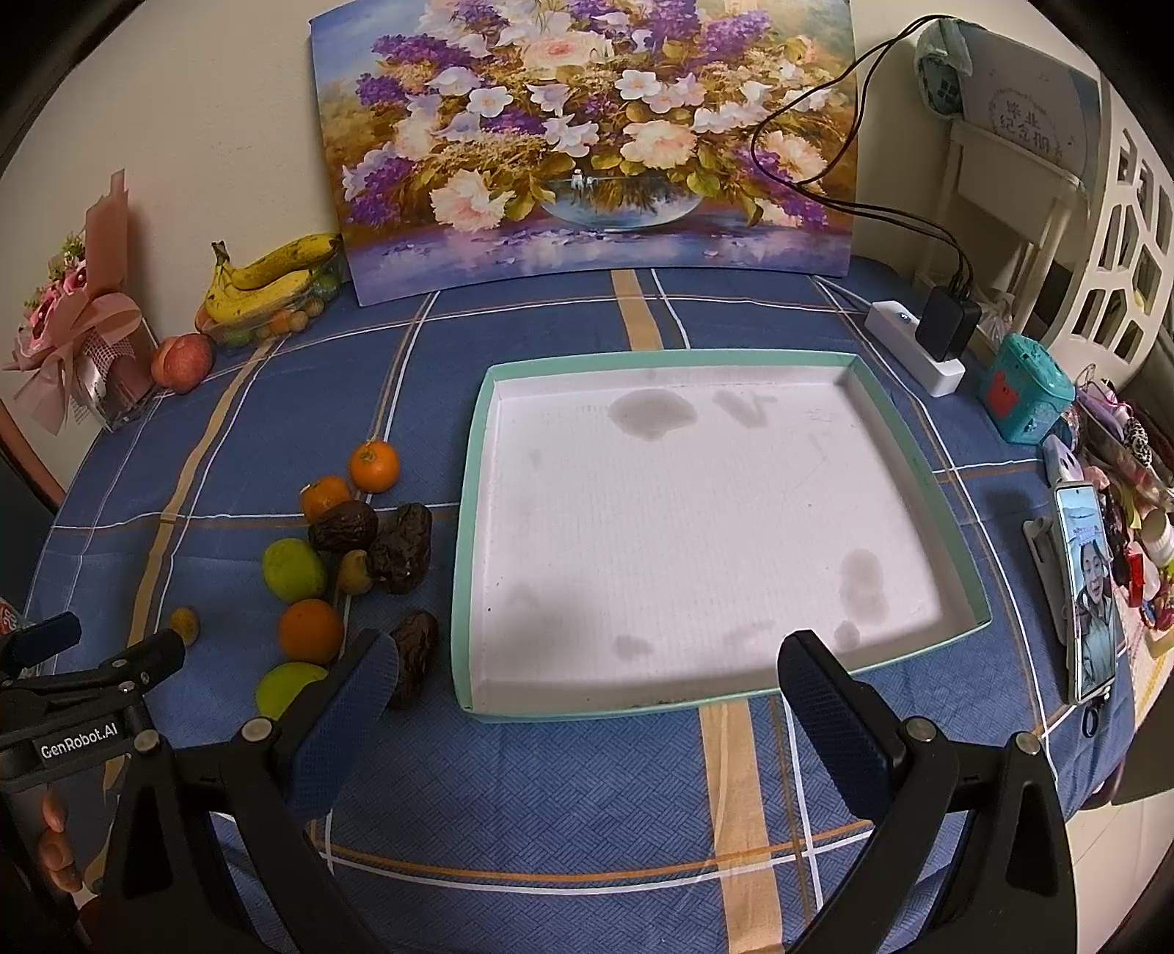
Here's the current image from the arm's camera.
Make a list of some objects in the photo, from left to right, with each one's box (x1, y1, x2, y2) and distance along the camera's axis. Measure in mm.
yellow banana: [204, 243, 313, 324], 381 mm
yellow banana: [227, 233, 340, 291], 382 mm
green fruit: [255, 662, 327, 721], 174 mm
green fruit: [263, 538, 327, 604], 216 mm
orange fruit: [278, 598, 343, 666], 199 mm
orange fruit: [300, 475, 351, 524], 249 mm
dark brown dried date: [308, 500, 379, 554], 235 mm
green fruit: [312, 272, 340, 303], 436 mm
orange fruit: [349, 440, 401, 494], 265 mm
dark brown dried date: [368, 503, 432, 594], 222 mm
dark brown dried date: [388, 610, 439, 710], 207 mm
white shallow box lid: [452, 351, 990, 719], 252 mm
white power strip: [865, 301, 966, 397], 341 mm

